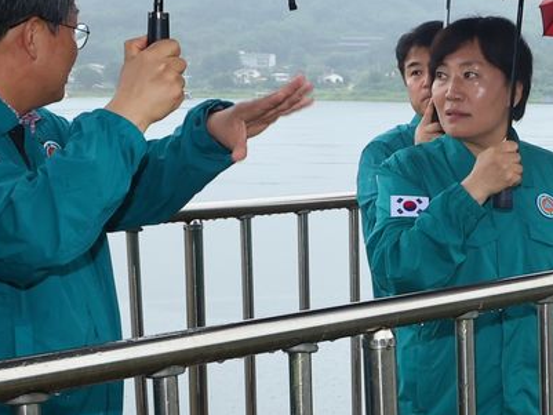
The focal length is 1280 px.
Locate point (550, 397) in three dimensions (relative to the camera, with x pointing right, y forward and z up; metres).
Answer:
(0.44, 2.02, -0.30)

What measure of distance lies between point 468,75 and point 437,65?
3.8 inches

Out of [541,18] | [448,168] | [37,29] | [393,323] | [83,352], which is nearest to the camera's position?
[83,352]

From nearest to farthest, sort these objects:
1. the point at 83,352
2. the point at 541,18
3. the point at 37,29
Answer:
the point at 83,352
the point at 37,29
the point at 541,18

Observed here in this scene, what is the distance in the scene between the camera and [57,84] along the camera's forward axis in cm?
223

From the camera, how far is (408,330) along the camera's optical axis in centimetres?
247

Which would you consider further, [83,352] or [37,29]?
[37,29]

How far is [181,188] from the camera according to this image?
8.34ft

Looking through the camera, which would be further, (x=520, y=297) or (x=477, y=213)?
(x=477, y=213)

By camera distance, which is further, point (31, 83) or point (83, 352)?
point (31, 83)

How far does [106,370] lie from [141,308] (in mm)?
1950

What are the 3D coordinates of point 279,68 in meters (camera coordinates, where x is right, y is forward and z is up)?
(0.01, 2.68, 0.29)

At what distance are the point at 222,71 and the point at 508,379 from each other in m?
0.92

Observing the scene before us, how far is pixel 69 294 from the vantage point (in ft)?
7.03

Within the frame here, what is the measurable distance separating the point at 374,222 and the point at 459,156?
221 mm

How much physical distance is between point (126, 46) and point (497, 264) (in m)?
0.82

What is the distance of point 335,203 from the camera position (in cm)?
379

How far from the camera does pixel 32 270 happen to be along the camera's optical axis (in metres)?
1.95

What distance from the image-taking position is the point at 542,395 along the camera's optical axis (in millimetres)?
2019

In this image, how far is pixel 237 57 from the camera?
9.62ft

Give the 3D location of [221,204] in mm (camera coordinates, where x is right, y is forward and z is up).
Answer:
(-145, 3401, 7)

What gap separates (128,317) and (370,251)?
1.13 metres

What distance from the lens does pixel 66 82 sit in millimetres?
2237
